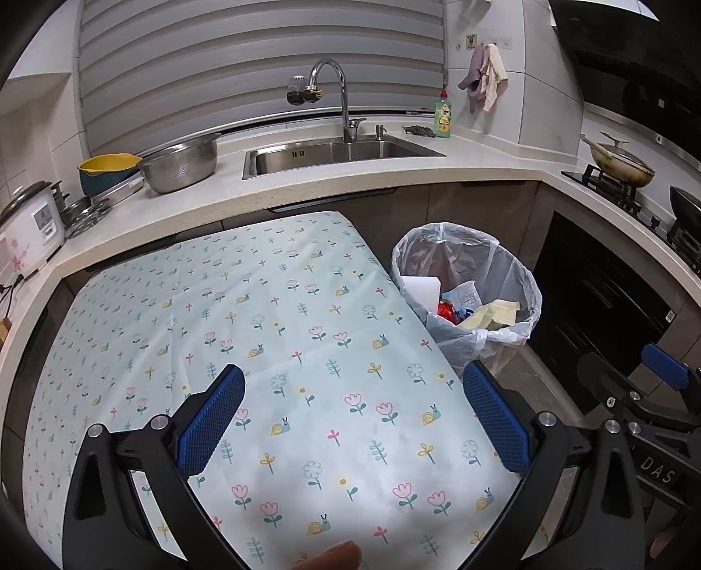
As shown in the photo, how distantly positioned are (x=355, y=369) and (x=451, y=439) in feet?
0.382

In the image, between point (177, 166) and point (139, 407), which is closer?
point (139, 407)

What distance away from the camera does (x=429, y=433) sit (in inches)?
7.99

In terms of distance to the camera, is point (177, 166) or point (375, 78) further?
point (375, 78)

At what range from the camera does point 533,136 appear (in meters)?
0.773

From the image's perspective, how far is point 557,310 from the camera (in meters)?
0.826

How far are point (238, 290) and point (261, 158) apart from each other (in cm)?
69.6

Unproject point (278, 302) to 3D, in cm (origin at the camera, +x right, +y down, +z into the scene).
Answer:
(-9.5, 2.3, 34.2)

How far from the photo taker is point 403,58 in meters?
0.877

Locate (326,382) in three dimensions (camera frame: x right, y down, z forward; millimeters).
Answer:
(-25, 95, 250)

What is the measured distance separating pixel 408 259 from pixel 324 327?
0.743ft

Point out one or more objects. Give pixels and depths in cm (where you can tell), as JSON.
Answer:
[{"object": "flowered cloth", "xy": [263, 315], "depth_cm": 32.3}, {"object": "rice cooker", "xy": [29, 223]}, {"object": "sink", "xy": [338, 151], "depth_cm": 94.5}, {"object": "metal colander", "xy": [182, 162], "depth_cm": 54.6}]

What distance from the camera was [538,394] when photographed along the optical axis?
894 mm

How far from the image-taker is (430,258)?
1.604ft

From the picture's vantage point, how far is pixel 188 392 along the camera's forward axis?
0.236 metres

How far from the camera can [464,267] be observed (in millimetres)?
495

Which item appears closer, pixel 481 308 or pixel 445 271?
pixel 481 308

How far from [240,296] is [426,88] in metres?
1.253
